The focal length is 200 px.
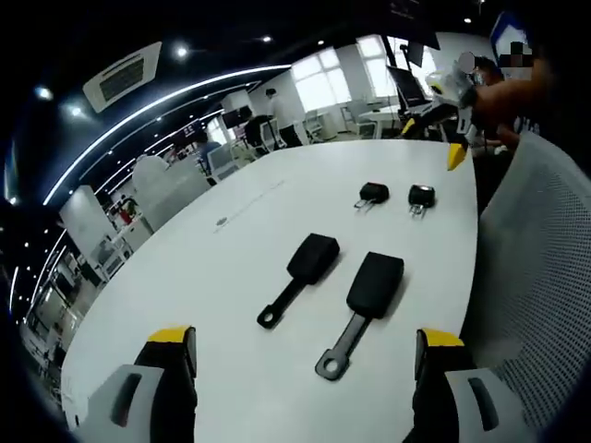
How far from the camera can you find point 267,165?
802 millimetres

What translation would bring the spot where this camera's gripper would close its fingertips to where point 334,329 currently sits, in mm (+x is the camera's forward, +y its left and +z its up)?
(81, -31, -45)

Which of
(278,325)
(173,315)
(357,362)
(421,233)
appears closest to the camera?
(357,362)

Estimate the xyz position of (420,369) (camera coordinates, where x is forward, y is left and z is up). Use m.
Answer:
(0.062, -0.054, -0.062)

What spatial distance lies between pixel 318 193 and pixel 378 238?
211 millimetres

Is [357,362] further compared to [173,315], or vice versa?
[173,315]

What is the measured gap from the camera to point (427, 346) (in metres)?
0.07

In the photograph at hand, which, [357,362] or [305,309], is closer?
[357,362]

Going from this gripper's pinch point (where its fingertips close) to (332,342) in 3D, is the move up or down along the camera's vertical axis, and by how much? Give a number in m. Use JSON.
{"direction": "down", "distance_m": 0.056}

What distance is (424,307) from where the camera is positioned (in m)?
0.17

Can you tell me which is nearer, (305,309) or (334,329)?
(334,329)

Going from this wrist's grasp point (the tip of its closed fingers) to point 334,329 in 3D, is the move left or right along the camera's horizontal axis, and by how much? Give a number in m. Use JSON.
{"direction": "right", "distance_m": 0.031}

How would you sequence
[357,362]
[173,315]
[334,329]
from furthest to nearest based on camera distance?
1. [173,315]
2. [334,329]
3. [357,362]

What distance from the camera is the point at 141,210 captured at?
81.7 cm

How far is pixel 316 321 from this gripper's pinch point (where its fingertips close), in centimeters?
10.5

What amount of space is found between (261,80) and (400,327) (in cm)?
675.7

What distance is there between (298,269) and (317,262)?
2.6 centimetres

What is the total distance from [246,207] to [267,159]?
1.631 feet

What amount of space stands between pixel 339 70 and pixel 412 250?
16.640 feet

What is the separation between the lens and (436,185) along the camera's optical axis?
32.4 centimetres

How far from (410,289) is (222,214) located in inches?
20.85

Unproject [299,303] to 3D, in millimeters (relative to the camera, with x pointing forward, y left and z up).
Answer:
(239, 5, -87)

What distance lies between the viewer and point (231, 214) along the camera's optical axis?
1.723 feet

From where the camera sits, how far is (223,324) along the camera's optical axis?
24.5 cm

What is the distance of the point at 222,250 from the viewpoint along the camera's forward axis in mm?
397

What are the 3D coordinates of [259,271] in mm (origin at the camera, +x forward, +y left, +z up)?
(308, 72, -60)

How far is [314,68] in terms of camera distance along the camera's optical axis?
12.053ft
